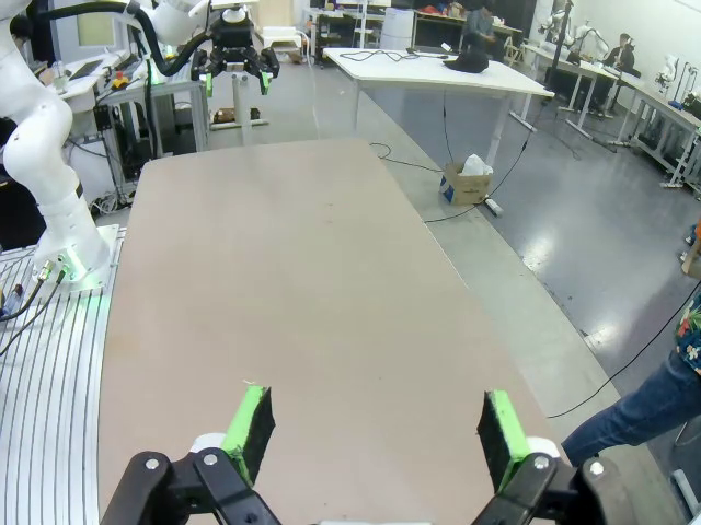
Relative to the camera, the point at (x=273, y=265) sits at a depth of 26.4 inches.
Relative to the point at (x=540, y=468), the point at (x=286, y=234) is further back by 25.5 inches.
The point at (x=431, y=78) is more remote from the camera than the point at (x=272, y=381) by 38.9 inches.
